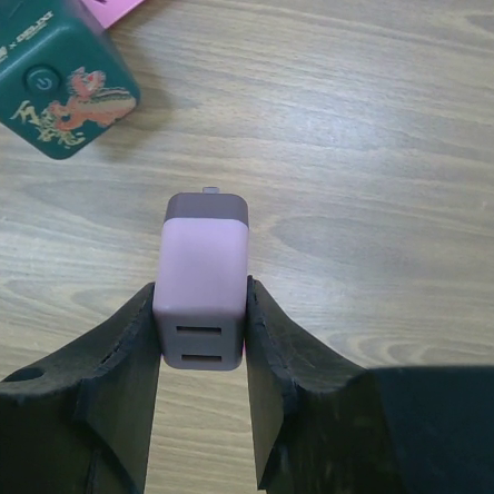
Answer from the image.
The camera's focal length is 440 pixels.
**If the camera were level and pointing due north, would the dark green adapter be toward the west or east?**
west

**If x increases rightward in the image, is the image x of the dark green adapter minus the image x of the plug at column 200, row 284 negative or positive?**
negative

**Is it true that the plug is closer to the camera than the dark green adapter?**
yes

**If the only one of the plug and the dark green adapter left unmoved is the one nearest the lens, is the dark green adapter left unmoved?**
no

